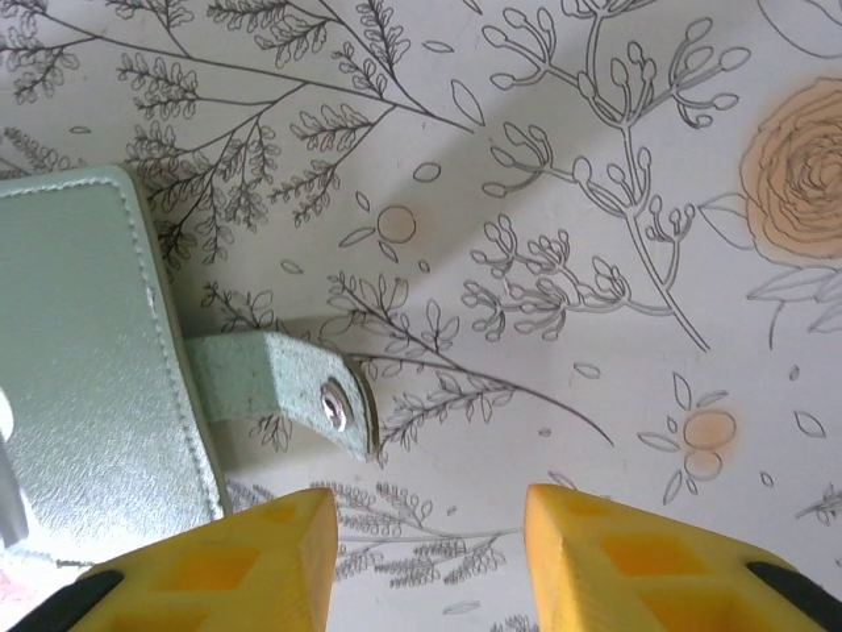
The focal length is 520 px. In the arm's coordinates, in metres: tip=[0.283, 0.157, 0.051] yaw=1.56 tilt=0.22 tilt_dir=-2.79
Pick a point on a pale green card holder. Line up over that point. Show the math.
Pale green card holder: at (109, 448)
Where the gripper would land: (441, 416)
Error right in the picture ≈ -0.083 m
Error up in the picture ≈ -0.004 m
Picture right, in the arm's axes = (cos(yaw), sin(yaw)) = (cos(1.56), sin(1.56)) = (0.011, 1.000)
Picture up, in the arm's axes = (-sin(yaw), cos(yaw)) = (-1.000, 0.011)
Move = error right × picture right + error up × picture up = -0.083 × (0.011, 1.000) + (-0.004) × (-1.000, 0.011) = (0.003, -0.083) m
New position = tip + move = (0.283, 0.157) + (0.003, -0.083) = (0.286, 0.074) m
Length of the move = √(0.003² + (-0.083)²) = 0.083 m
Lined up to begin with (within 0.02 m)? 0.083 ≥ 0.02, so no
